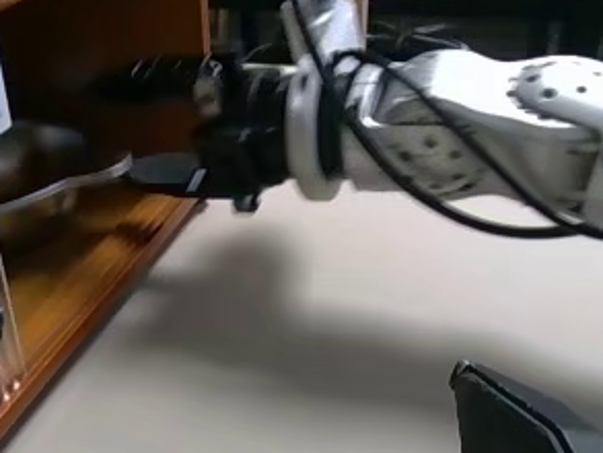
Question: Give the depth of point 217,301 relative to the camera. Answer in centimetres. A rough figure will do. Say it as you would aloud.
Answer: thirty-nine centimetres

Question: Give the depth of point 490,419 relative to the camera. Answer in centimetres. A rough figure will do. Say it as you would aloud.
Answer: ten centimetres

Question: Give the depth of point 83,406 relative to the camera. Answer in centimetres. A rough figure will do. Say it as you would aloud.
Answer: thirty-three centimetres

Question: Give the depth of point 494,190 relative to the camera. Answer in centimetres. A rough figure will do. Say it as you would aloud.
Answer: thirty-four centimetres

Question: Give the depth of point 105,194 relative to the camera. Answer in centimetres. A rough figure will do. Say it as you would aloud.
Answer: forty-five centimetres

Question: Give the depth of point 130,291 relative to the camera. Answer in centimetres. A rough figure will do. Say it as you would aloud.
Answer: forty centimetres

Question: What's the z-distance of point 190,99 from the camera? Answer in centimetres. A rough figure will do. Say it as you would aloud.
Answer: forty centimetres

